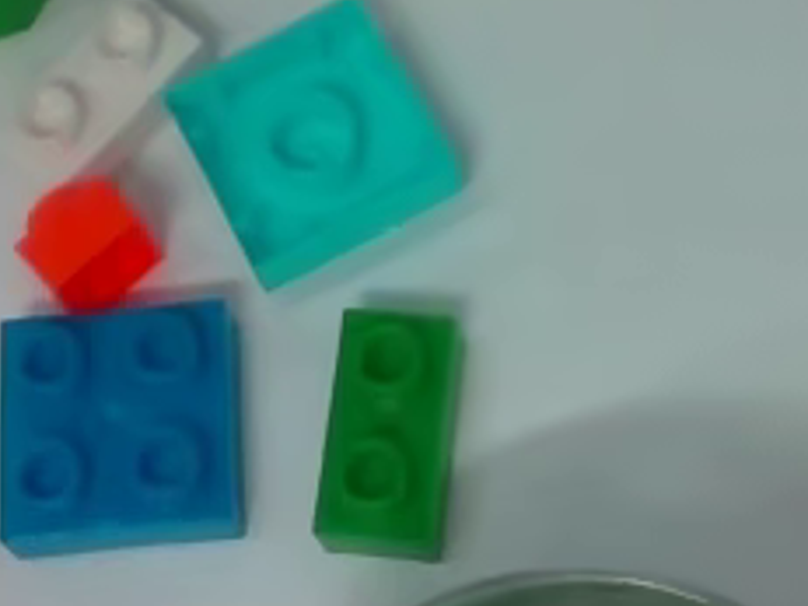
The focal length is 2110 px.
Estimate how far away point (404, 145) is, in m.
0.29
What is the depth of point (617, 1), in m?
0.31
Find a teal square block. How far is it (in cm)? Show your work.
Location: (316, 138)
Edge pixels: (213, 194), (419, 88)
Size in pixels = sqrt((419 - 213)^2 + (194 - 88)^2) = 232 px
Actual size: about 3.2 cm
Depth = focal length * actual size / size in pixels = 2110 * 3.2 / 232 = 29.1 cm
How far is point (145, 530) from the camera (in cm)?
27.6
